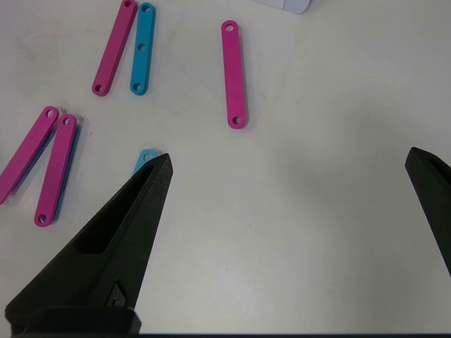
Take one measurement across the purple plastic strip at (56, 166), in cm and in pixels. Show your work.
Actual size ≈ 12.9 cm
Opposite edges: (42, 226), (70, 114)
Size in the image = √((70 − 42)² + (226 − 114)²) = 115 px
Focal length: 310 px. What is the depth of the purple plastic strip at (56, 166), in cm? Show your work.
Distance from the camera = focal length × actual size / size in the image = 310 × 12.9 / 115 = 34.8 cm
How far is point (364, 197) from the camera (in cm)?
32.4
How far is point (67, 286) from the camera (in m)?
0.066
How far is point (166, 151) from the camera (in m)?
0.347
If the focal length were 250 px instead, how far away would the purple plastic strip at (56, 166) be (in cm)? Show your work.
Distance from the camera = focal length × actual size / size in the image = 250 × 12.9 / 115 = 28.0 cm
